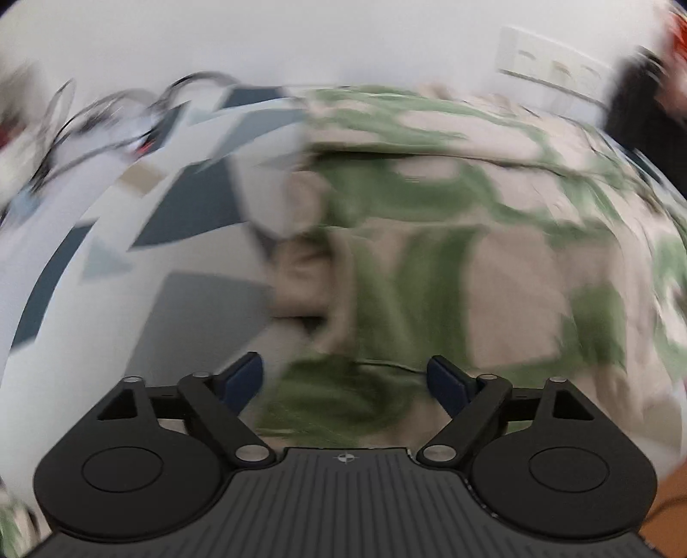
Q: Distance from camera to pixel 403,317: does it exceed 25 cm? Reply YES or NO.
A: NO
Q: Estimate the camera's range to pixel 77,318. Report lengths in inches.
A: Somewhere near 6.9 in.
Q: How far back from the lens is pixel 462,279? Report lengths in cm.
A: It's roughly 19.6 cm from the lens.
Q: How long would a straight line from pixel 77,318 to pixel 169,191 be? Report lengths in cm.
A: They're about 16.2 cm apart.
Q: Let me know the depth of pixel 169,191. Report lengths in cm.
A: 28.4 cm from the camera.
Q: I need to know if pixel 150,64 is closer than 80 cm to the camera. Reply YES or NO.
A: YES
